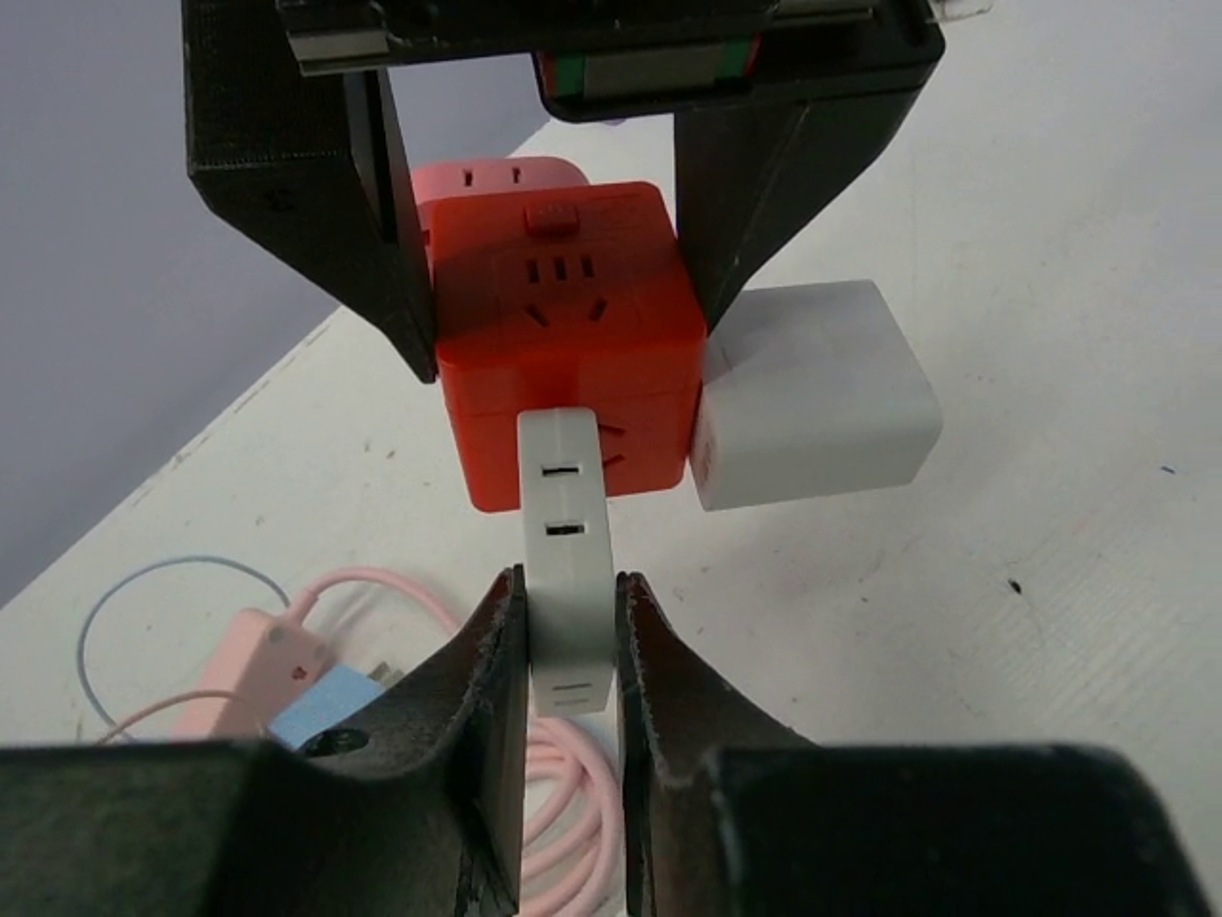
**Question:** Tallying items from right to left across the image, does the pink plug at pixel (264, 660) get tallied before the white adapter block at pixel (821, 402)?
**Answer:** no

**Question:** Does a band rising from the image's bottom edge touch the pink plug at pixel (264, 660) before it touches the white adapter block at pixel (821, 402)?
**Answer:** yes

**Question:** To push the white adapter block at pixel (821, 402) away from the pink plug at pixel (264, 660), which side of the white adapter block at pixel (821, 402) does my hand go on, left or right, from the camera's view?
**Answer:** left

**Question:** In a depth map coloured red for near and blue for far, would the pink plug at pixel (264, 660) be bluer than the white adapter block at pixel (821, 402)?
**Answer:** yes

